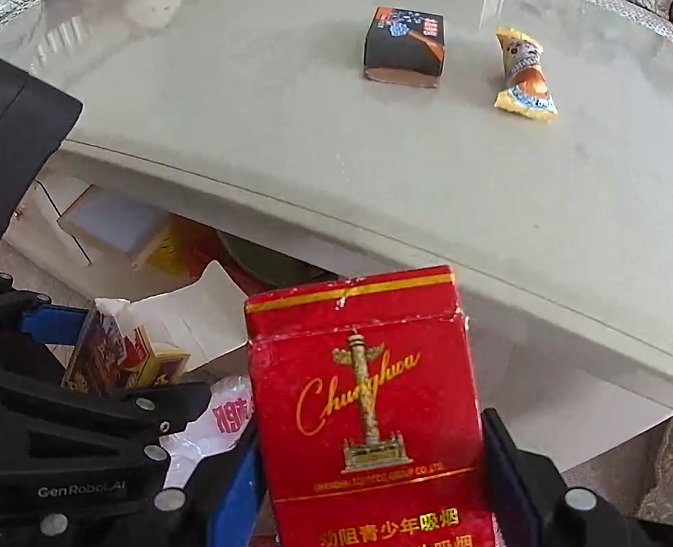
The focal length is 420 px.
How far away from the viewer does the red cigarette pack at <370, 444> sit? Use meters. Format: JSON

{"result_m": 0.091}

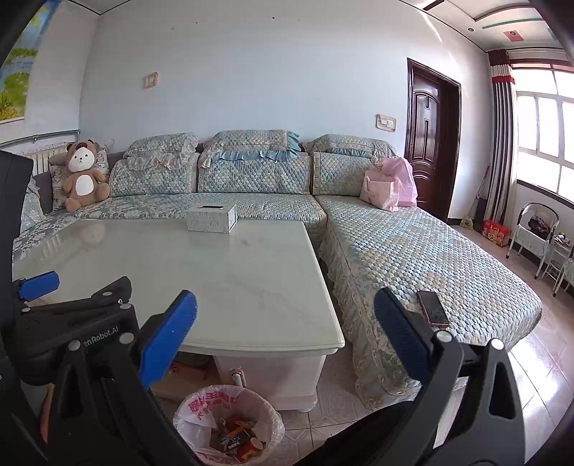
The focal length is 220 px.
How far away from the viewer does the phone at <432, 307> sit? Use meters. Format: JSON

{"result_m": 0.508}

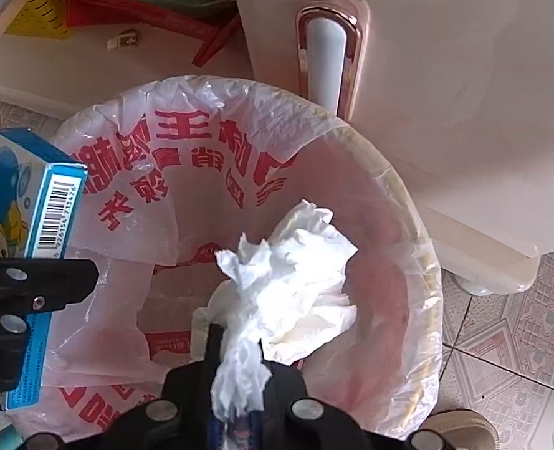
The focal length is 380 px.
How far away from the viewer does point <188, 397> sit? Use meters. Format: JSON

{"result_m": 0.081}

